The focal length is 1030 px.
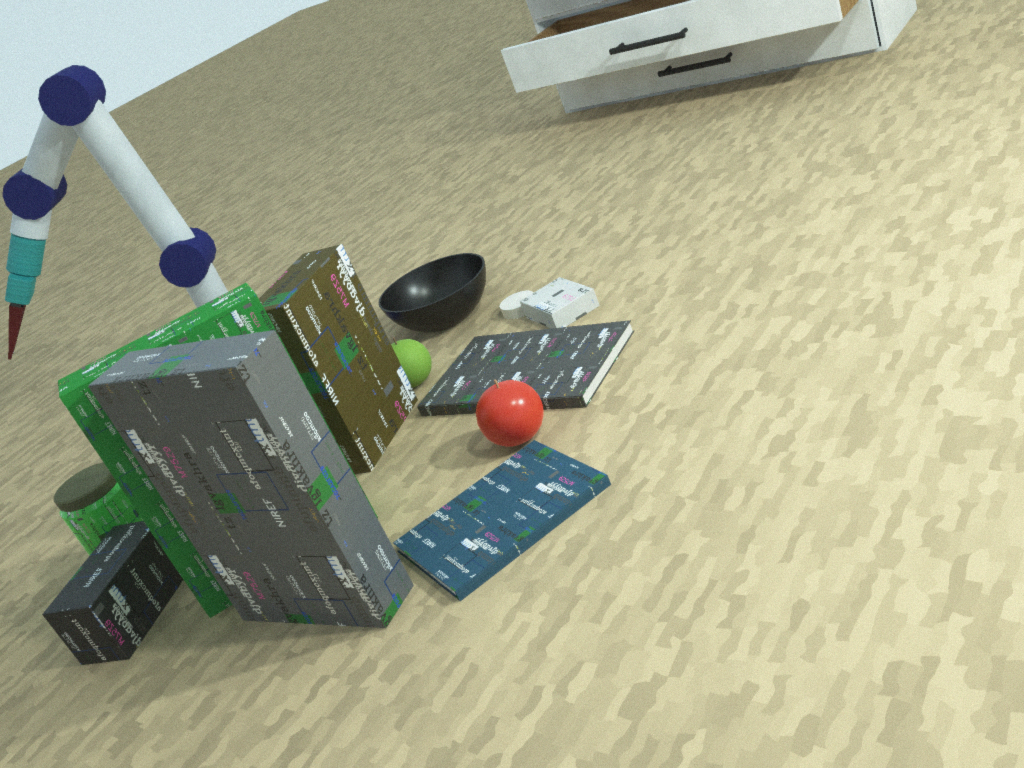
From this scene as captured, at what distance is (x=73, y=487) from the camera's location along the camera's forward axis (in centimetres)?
117.0

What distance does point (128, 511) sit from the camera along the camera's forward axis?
1.175 meters

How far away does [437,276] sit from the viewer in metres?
1.541

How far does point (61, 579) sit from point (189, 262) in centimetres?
51.4

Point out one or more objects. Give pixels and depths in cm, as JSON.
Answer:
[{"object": "box", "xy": [559, 303], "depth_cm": 132.9}]

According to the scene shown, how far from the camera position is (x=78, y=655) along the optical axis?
3.484ft

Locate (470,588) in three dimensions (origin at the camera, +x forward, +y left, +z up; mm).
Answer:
(933, 38, -185)

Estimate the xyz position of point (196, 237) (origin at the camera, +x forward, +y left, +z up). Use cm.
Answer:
(156.6, 48.0, 22.3)

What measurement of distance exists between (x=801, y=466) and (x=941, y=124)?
758mm

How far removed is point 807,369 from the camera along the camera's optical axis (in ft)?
3.414

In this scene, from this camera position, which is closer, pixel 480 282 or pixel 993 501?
pixel 993 501

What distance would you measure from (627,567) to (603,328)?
0.429 metres

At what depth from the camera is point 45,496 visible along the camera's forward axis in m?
1.485

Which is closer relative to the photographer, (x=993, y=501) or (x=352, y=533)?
(x=993, y=501)

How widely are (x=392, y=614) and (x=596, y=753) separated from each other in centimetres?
27.9

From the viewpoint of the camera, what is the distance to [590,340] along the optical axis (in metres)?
1.236

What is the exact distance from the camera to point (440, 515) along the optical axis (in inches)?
40.89

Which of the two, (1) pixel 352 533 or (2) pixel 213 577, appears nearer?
(1) pixel 352 533
